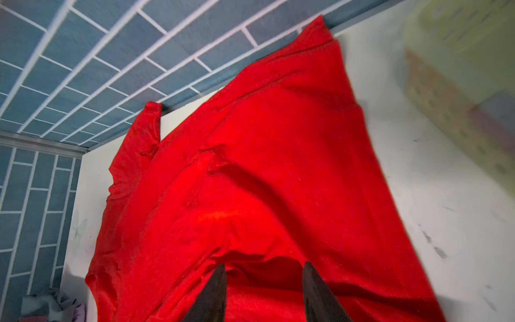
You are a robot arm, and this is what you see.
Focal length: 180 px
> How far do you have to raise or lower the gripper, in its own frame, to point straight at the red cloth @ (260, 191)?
down 1.7 inches
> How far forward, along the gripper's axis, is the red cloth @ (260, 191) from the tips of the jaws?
5.2 inches
